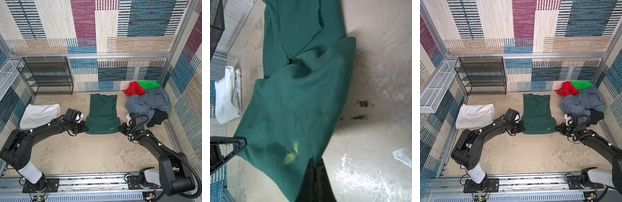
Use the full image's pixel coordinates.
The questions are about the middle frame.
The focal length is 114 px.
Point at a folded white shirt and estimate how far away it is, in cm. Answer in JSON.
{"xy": [228, 101], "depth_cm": 46.6}
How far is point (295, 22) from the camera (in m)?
0.228
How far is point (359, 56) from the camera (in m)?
0.156
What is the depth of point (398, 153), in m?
0.125
